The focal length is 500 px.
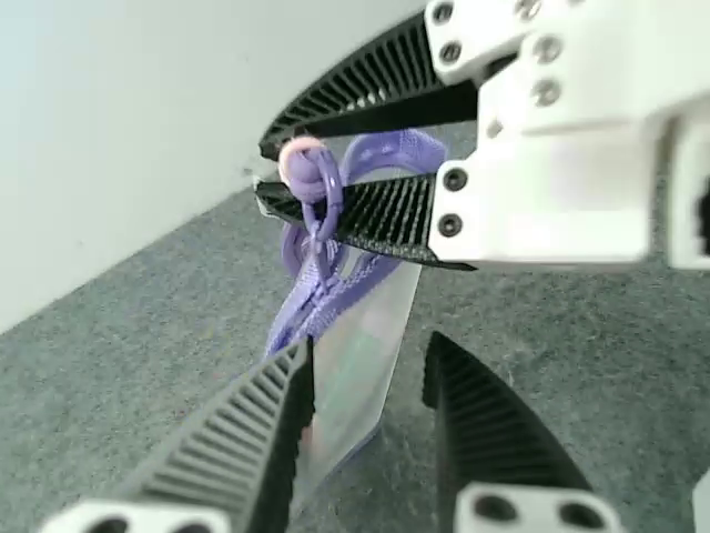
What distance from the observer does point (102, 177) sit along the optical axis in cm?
47.4

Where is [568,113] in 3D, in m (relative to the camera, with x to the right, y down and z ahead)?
(0.041, -0.027, 0.094)

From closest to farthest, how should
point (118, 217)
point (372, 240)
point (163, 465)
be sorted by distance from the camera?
point (163, 465) < point (372, 240) < point (118, 217)

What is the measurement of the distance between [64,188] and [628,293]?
474 millimetres

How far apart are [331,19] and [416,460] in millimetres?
462

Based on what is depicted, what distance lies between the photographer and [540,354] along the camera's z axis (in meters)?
0.329

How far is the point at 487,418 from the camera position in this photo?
0.315 feet

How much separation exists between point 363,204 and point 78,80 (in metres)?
0.397

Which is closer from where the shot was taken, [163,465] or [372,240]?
[163,465]

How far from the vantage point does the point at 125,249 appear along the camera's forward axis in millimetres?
422

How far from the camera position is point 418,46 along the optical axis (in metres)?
0.136

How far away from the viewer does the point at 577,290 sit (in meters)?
0.357

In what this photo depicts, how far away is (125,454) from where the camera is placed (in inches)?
12.14

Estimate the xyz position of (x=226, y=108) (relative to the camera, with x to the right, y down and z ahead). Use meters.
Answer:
(-0.124, -0.159, 0.524)

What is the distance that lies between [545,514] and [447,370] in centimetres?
4.4

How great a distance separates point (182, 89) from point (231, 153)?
0.275 feet

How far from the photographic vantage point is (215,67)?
1.659 feet

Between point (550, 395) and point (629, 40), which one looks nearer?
point (629, 40)

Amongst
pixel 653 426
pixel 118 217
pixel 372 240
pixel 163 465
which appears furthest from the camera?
pixel 118 217

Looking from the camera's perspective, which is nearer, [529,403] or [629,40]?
[629,40]

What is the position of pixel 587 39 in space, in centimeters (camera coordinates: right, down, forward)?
(4.3, -4.0, 9.1)

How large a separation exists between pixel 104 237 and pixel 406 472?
1.023 ft

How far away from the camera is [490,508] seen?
7.4 cm
